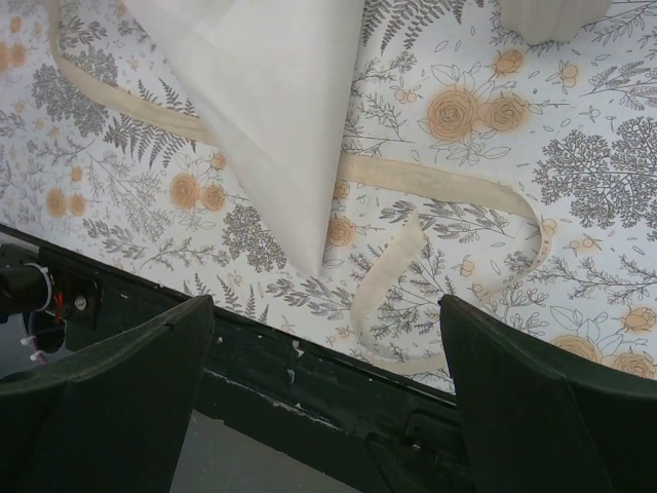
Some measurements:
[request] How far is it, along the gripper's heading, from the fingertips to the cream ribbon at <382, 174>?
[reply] 203 mm
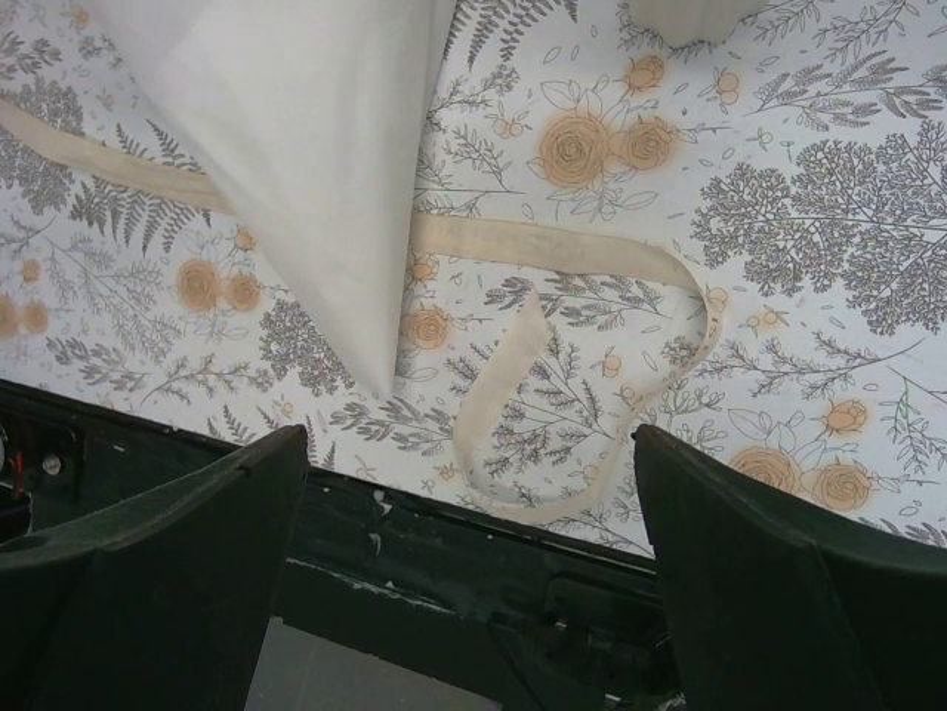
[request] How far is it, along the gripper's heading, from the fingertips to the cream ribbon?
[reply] 206 mm
